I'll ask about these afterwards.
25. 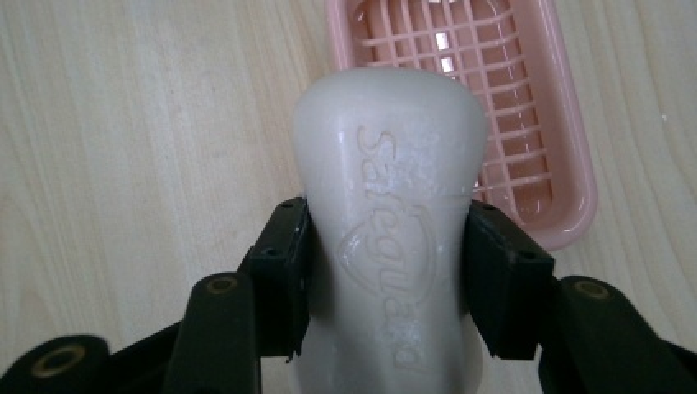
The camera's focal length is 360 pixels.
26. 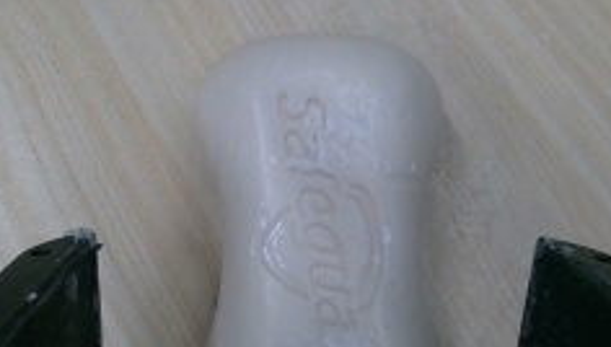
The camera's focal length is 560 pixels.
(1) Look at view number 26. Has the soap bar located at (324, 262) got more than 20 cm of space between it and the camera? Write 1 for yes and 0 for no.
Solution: 0
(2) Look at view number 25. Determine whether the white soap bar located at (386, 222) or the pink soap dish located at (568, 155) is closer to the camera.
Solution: the white soap bar
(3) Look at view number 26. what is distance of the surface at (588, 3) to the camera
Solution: 15.2 cm
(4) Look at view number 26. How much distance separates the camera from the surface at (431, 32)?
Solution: 14.7 cm
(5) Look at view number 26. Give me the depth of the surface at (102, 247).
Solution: 12.8 cm
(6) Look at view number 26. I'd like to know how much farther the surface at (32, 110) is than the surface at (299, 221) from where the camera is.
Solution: 3.1 cm
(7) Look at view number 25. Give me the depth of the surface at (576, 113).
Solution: 13.0 cm
